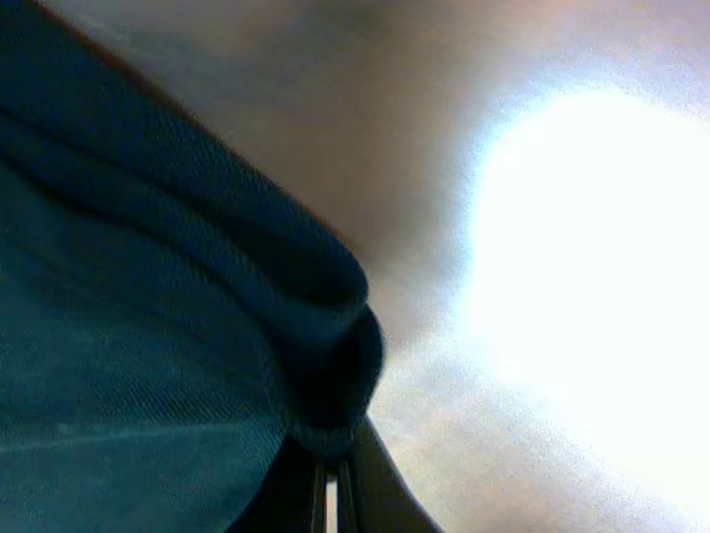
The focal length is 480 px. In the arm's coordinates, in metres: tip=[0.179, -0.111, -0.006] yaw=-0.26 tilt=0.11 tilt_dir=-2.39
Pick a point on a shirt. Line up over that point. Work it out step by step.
Shirt: pixel (327, 356)
Where the gripper would land: (330, 407)
Error right in the picture ≈ 0.000 m
Error up in the picture ≈ 0.016 m
Picture right, in the arm's axes = (cos(yaw), sin(yaw)) = (cos(-0.26), sin(-0.26)) = (0.966, -0.257)
Picture up, in the arm's axes = (-sin(yaw), cos(yaw)) = (0.257, 0.966)
Move = error right * picture right + error up * picture up = 0.000 * (0.966, -0.257) + 0.016 * (0.257, 0.966) = (0.004, 0.015) m
Goal = tip + move = (0.179, -0.111) + (0.004, 0.015) = (0.183, -0.096) m
Length of the move = sqrt(0.004^2 + 0.015^2) = 0.016 m
Lined up already (within 0.02 m)? 0.016 < 0.02, so yes
